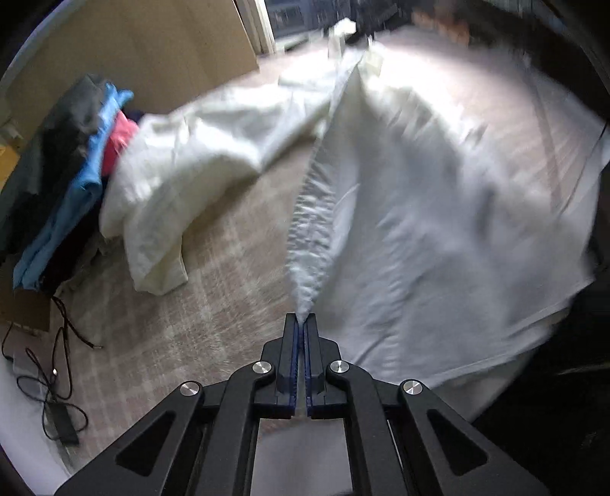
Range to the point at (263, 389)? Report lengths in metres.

0.069

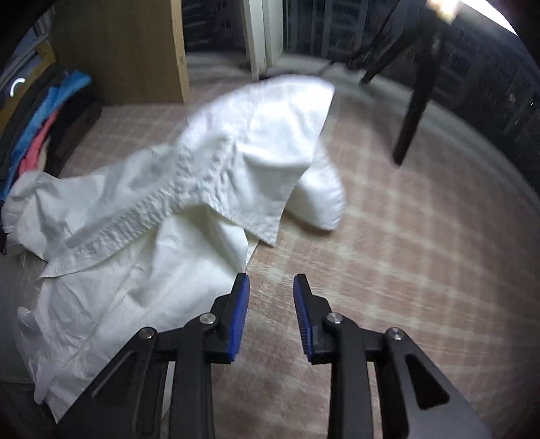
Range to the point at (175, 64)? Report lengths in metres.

0.204

